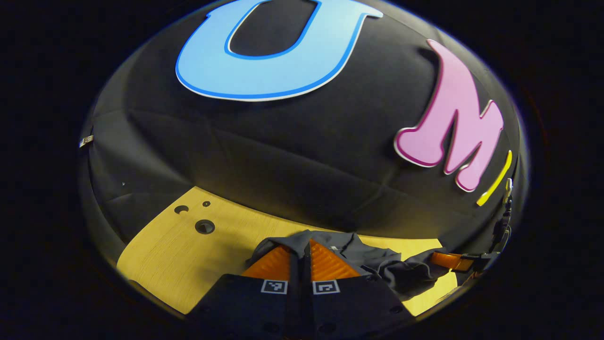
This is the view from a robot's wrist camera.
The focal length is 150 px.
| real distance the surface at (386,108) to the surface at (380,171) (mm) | 117 |
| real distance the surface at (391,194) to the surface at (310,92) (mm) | 253 |
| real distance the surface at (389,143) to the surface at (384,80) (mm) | 107 |
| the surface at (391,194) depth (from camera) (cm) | 26.0 |
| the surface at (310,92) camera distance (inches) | 6.7 |
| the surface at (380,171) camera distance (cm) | 23.0 |
